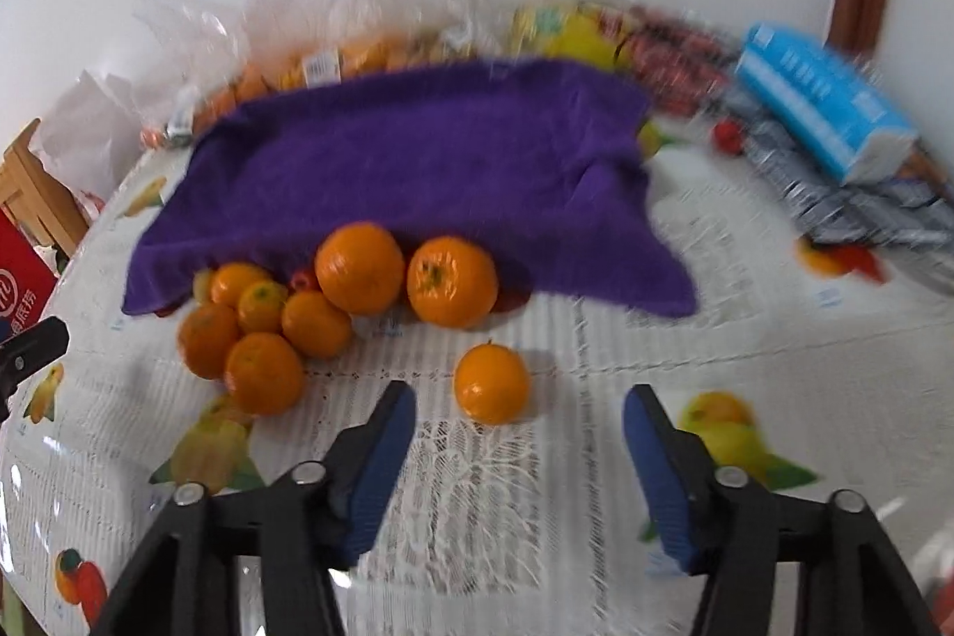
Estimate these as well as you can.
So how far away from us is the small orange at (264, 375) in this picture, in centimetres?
The depth of the small orange at (264, 375) is 16.5 centimetres.
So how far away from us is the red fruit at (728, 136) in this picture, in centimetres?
The depth of the red fruit at (728, 136) is 28.4 centimetres.
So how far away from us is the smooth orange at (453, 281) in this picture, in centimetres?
The depth of the smooth orange at (453, 281) is 18.5 centimetres.
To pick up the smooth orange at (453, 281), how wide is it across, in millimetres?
The real width of the smooth orange at (453, 281) is roughly 41 millimetres.
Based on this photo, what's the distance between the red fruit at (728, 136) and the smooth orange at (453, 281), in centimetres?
Between the red fruit at (728, 136) and the smooth orange at (453, 281), the distance is 23.8 centimetres.
